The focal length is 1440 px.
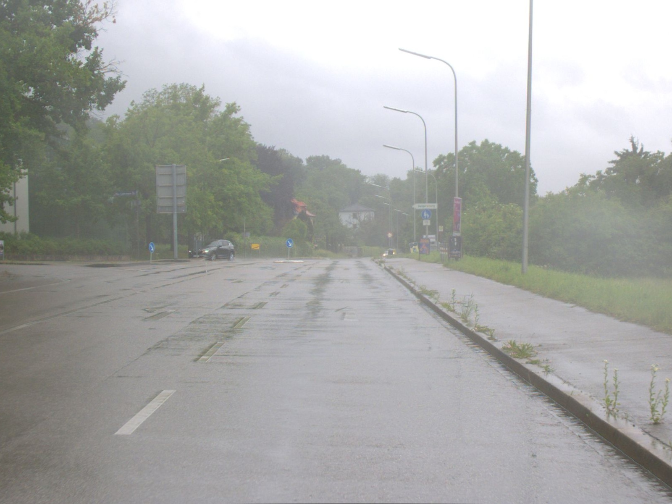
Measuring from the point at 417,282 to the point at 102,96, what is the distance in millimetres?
20260

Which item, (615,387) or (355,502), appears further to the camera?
(615,387)

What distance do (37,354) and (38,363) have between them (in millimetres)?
1030

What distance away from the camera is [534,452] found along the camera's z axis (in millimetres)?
9978

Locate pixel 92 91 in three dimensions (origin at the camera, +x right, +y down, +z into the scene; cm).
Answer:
(-972, -637, 5751)

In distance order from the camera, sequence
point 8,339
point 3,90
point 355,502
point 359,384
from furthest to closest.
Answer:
point 3,90 > point 8,339 > point 359,384 > point 355,502

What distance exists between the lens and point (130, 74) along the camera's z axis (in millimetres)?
59271

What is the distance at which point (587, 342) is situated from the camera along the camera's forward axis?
17.8m

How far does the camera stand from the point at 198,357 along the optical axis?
1708cm

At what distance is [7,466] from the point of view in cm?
912

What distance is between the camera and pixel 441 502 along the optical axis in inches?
316

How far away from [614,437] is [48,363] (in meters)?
7.76

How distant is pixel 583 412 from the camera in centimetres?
1193

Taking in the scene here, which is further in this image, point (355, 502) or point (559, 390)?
point (559, 390)

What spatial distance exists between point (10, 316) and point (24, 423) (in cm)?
1346

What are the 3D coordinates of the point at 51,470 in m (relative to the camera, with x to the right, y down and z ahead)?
(-1.78, 1.36, 9.01)

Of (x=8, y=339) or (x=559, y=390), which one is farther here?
(x=8, y=339)

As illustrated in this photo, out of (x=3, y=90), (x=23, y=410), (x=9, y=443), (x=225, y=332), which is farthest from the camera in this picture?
(x=3, y=90)

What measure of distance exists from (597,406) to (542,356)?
4.31 metres

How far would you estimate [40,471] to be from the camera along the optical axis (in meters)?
8.99

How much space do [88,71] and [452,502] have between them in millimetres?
41966

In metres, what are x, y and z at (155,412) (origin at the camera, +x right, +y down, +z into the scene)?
(-1.48, 1.31, 11.86)

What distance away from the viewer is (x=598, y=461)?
9785 mm
